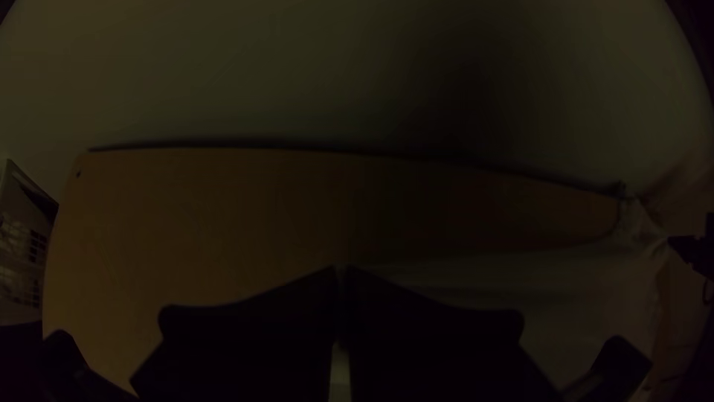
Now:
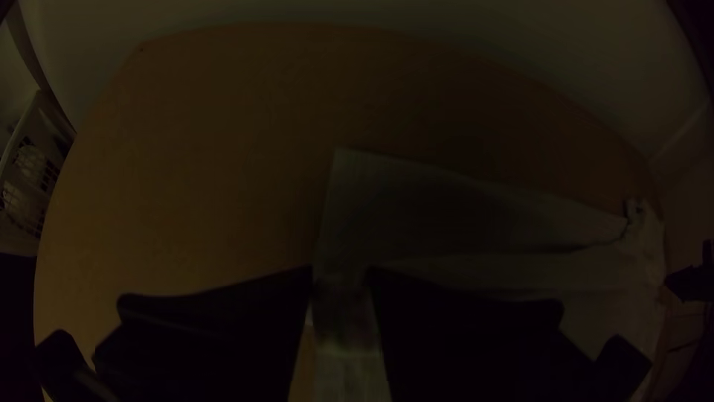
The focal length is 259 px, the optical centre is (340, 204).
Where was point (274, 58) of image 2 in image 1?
[224, 253]
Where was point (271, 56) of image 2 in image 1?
[221, 249]
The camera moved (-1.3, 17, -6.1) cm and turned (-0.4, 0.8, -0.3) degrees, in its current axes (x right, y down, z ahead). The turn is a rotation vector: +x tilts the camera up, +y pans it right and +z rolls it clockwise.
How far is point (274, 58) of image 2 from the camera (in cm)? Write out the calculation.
Same point in image 1: (224, 253)
Lens distortion: too large to triangulate
Depth by eye ≈ 21.2 cm
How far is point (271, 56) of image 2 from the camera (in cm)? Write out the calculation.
Same point in image 1: (221, 249)
Lens distortion: too large to triangulate
Depth by eye ≈ 21.2 cm
